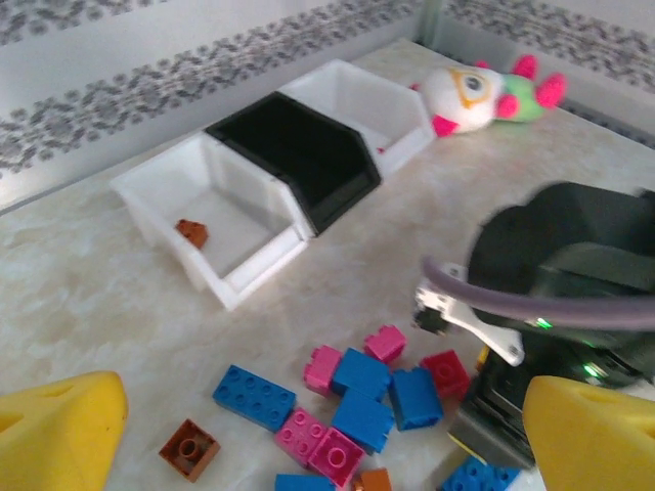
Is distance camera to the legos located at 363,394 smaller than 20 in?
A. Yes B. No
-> A. Yes
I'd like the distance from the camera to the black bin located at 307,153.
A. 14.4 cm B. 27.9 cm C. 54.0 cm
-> C. 54.0 cm
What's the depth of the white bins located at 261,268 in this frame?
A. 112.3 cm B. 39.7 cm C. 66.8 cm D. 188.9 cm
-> B. 39.7 cm
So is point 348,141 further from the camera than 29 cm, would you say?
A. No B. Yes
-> B. Yes
